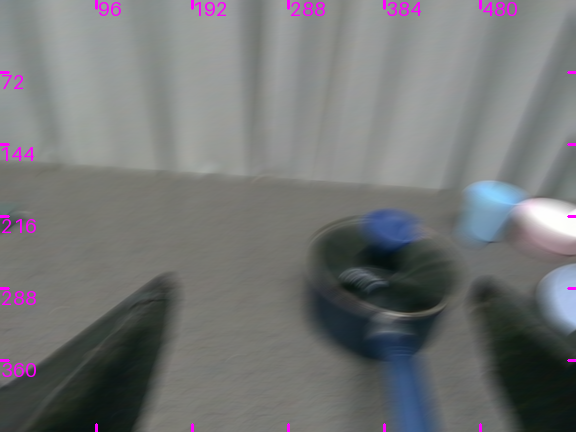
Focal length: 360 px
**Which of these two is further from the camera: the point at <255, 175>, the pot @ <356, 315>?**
The point at <255, 175>.

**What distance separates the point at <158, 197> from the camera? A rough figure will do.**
26 inches.

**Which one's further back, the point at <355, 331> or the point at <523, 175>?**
The point at <523, 175>.

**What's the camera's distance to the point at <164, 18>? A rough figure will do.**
23 inches.

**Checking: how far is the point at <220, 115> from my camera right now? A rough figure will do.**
26 inches.

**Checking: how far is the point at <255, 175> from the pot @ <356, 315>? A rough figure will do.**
18 inches.

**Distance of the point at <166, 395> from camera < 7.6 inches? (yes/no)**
No.

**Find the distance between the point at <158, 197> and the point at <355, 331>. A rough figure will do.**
18 inches.

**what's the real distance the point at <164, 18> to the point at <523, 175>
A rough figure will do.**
30 inches.

